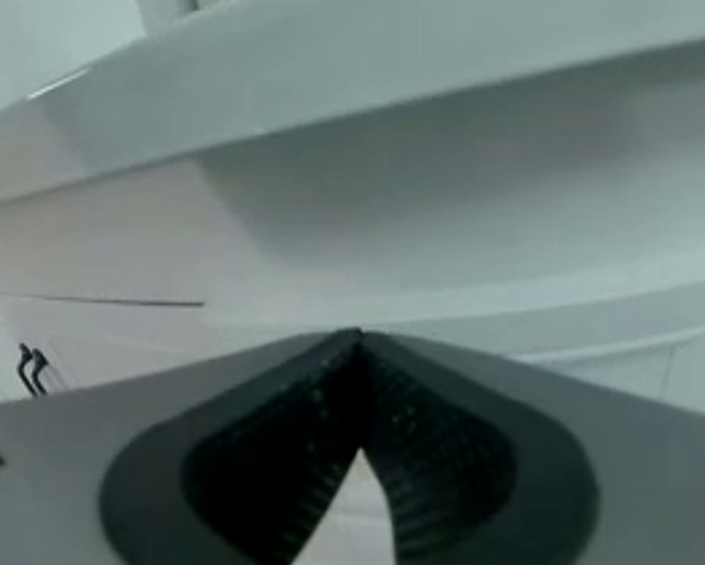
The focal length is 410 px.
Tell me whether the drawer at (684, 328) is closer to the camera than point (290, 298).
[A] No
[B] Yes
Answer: B
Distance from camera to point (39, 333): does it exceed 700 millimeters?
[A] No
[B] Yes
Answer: A
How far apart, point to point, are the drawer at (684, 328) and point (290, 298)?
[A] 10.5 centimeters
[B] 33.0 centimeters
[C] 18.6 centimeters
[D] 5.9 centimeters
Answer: C
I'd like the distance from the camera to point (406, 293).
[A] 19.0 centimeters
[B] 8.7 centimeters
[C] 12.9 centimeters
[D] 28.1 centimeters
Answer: A
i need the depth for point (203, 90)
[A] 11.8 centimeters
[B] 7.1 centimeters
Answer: A
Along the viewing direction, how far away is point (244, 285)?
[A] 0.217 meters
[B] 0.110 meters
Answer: A
